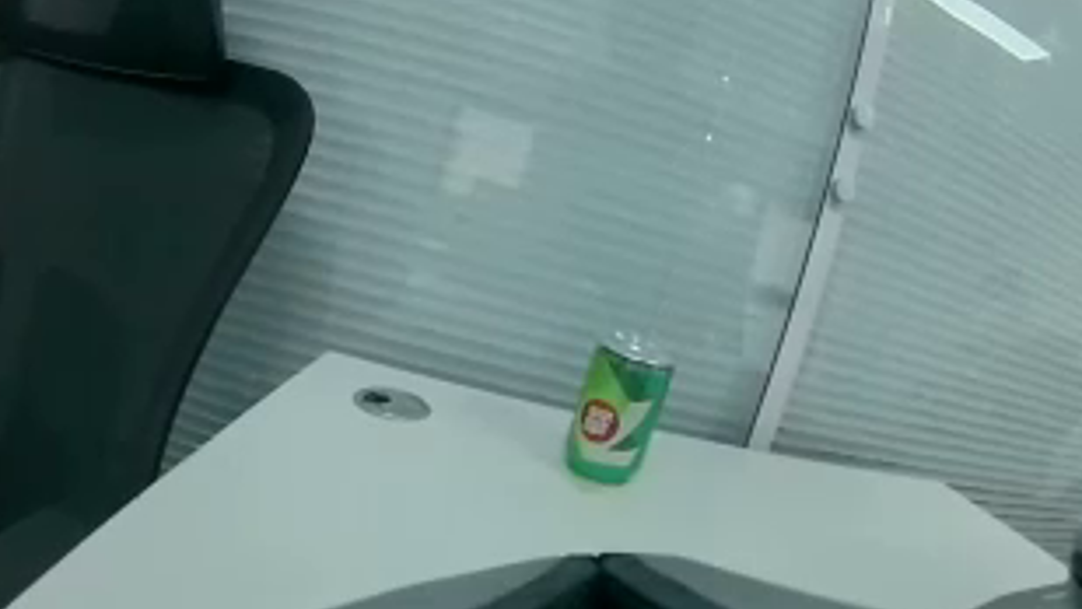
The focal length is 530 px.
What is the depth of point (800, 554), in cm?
37.3
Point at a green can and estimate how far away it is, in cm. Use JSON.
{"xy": [628, 379], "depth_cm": 38.8}
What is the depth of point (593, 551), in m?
0.311
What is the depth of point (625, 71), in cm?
56.2
